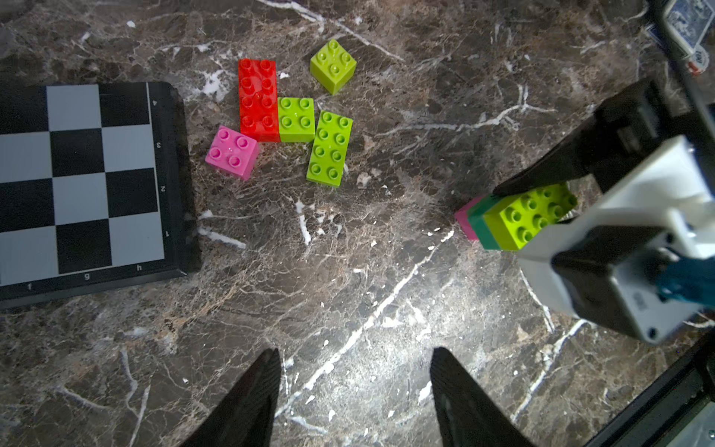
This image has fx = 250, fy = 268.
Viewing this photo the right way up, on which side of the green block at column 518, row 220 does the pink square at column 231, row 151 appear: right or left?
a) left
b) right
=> a
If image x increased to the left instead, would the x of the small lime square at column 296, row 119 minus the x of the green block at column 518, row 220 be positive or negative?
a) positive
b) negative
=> a
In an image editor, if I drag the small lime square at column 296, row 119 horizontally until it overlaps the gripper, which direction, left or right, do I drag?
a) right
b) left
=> a
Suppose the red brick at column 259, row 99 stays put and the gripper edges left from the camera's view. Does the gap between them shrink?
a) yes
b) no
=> a
